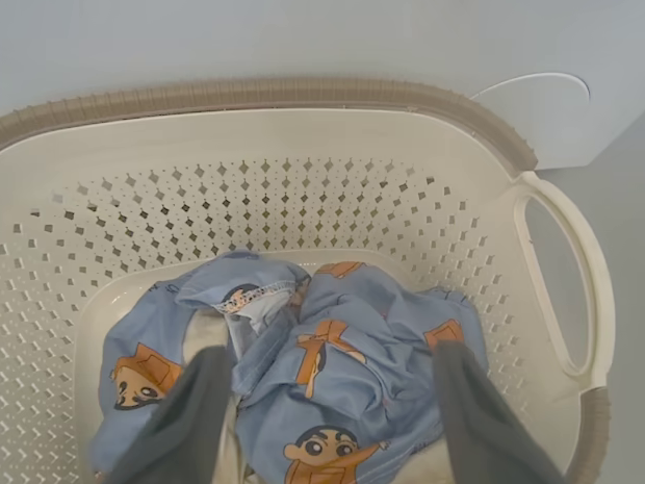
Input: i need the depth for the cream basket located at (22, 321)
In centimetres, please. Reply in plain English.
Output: The depth is 26.0 centimeters.
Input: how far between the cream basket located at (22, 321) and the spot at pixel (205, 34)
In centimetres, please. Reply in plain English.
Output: Somewhere around 16.5 centimeters.
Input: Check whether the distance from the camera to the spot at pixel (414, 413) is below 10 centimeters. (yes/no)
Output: No
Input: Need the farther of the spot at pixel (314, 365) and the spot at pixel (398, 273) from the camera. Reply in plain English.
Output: the spot at pixel (398, 273)
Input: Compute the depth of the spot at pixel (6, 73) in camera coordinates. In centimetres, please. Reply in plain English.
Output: Depth: 22.2 centimeters.
